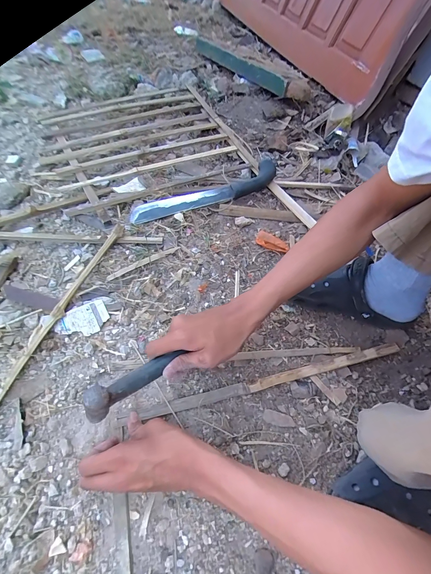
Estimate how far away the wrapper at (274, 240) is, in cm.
63.9
